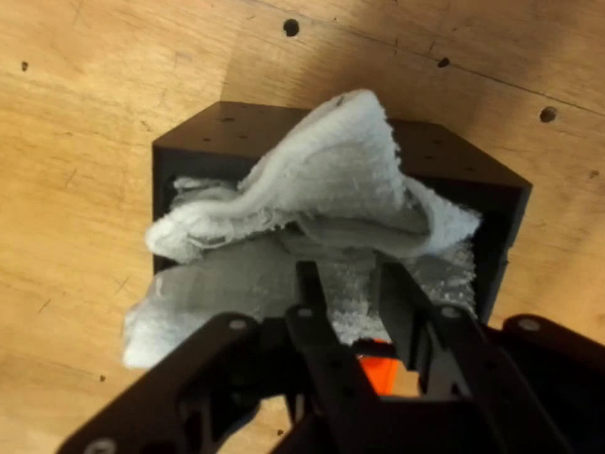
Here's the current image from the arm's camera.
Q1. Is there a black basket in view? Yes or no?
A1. Yes.

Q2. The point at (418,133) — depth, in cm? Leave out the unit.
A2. 24.9

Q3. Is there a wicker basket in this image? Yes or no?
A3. No.

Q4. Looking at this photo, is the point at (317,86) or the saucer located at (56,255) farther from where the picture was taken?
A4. No saucer in view.

